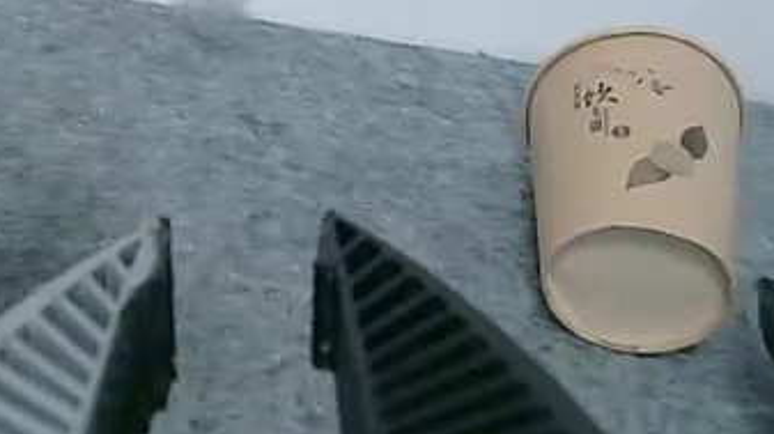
If the frame stays fixed, which way must the picture move to put the cup in the centre, left or right?
=> left
Suppose a robot drags the cup a little to the right. Relative to the image, is that away from the centre or toward the centre?
=> away from the centre
